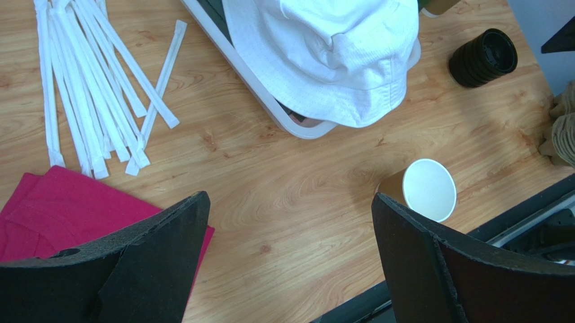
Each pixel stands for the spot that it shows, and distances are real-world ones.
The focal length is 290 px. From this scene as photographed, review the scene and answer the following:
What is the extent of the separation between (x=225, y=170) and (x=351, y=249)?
22.4 centimetres

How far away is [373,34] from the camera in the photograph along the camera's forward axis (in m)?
0.287

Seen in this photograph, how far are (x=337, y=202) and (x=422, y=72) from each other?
0.324m

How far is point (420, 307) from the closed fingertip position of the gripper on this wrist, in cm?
7.5

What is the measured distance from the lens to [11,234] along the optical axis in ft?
1.014

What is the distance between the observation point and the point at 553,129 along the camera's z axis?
58.1 centimetres

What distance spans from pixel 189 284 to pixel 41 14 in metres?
0.457

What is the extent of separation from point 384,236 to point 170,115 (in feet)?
1.166

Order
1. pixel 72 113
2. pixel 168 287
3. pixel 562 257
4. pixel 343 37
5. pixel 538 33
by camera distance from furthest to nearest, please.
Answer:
pixel 538 33
pixel 562 257
pixel 72 113
pixel 343 37
pixel 168 287

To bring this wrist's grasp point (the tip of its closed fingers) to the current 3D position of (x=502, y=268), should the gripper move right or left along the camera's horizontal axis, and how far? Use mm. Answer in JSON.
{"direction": "right", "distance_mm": 44}

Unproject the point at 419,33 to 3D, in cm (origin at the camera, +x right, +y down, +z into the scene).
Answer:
(26.0, -26.6, 58.9)

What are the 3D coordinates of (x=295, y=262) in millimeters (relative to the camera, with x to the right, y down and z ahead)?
(6, 139, 414)

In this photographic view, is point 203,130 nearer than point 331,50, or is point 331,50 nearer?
point 331,50

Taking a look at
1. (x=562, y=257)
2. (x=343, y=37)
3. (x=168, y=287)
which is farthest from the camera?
(x=562, y=257)

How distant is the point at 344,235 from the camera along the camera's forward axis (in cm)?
44.4

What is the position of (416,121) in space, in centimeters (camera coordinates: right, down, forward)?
(23.0, -7.9, 53.6)

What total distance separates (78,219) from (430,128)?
0.561m

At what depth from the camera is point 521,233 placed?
1.801ft

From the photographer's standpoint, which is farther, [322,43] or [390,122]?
[390,122]

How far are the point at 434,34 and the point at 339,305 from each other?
556mm

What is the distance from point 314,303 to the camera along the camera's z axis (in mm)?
408

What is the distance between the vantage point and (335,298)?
0.418 meters

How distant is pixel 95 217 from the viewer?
1.114ft

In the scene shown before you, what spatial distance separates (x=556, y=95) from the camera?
2.256ft

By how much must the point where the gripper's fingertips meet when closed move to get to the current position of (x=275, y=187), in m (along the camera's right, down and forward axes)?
(-0.023, 0.015, 0.279)

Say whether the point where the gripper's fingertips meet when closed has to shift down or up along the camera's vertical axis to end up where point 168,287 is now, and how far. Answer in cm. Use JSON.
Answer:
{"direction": "down", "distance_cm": 2.4}
